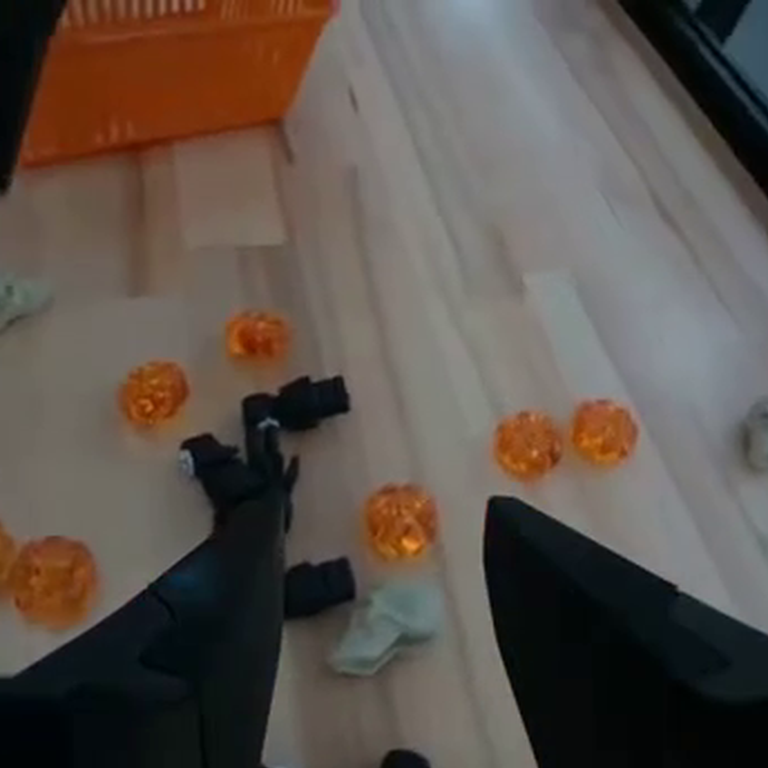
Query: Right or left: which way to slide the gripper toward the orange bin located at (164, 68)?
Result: left
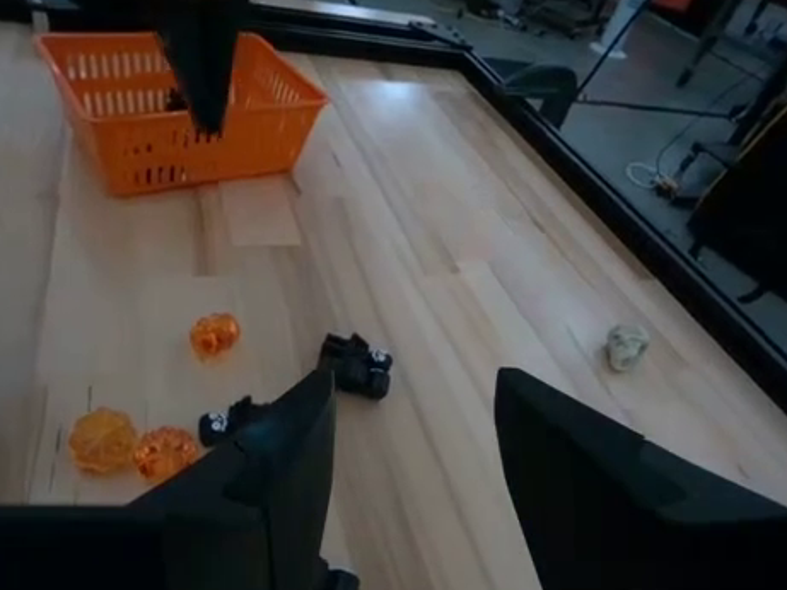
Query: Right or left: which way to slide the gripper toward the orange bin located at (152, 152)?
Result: left
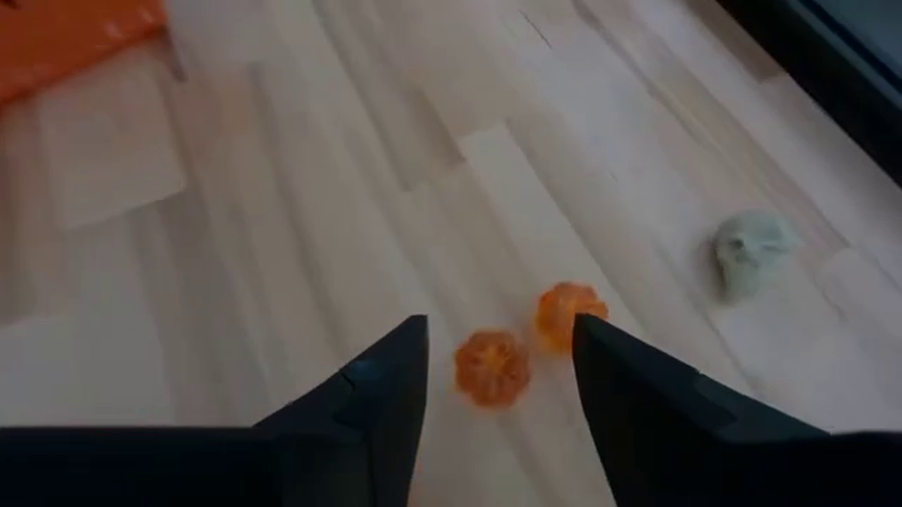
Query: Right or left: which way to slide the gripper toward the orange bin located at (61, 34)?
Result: left
